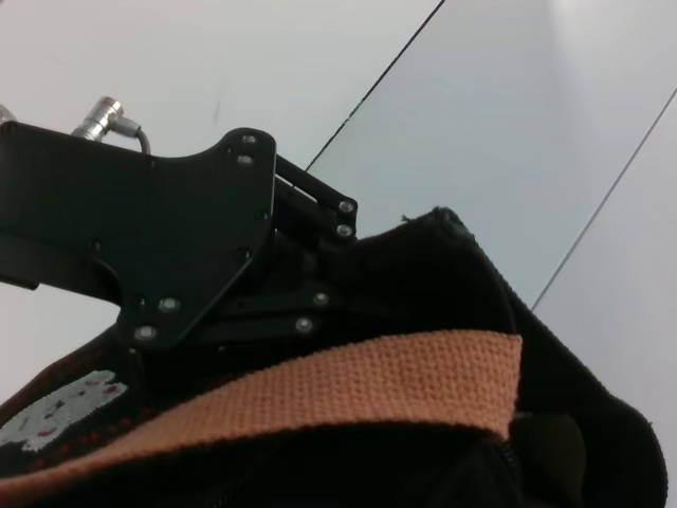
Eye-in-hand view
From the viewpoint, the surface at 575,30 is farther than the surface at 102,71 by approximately 13.1 centimeters.
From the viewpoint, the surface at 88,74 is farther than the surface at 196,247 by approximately 51.9 centimeters.
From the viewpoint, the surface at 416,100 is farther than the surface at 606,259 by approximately 26.1 centimeters.
